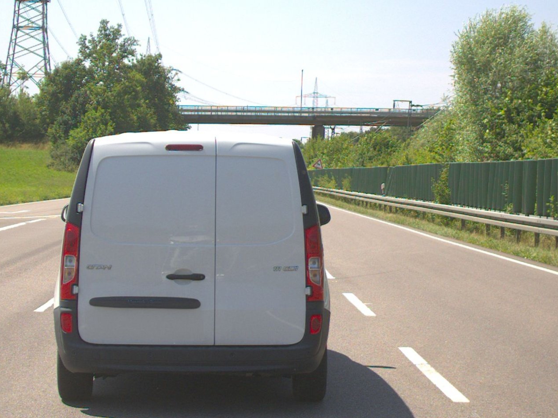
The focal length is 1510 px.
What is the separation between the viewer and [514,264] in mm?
26339

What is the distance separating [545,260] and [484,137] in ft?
78.8

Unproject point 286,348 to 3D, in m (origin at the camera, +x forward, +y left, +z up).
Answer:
(9.17, -0.05, -0.84)

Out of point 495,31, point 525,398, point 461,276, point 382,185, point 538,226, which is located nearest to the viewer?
point 525,398

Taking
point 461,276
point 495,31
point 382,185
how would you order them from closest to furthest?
point 461,276 < point 495,31 < point 382,185

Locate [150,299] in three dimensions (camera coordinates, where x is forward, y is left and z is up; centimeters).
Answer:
(913, 78, -54)

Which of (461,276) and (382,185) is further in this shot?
(382,185)

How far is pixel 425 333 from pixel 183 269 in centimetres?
575

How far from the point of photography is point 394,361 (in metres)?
12.2

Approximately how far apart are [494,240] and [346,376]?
23.2 metres

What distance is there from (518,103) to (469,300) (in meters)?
32.5

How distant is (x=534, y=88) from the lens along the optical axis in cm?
5051

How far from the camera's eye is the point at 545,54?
51.2m

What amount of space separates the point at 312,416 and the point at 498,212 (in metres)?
27.5

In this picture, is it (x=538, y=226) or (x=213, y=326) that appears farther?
(x=538, y=226)

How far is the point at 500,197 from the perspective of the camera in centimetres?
3854

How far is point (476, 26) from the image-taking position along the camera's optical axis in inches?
2091

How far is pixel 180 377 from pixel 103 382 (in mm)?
838

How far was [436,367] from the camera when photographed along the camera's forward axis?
39.2 ft

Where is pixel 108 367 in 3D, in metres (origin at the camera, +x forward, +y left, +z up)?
(9.12, 1.02, -0.95)

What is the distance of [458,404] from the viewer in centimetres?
996

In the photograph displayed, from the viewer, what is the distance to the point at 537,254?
28.9 m

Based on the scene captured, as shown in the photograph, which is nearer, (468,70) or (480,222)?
(480,222)
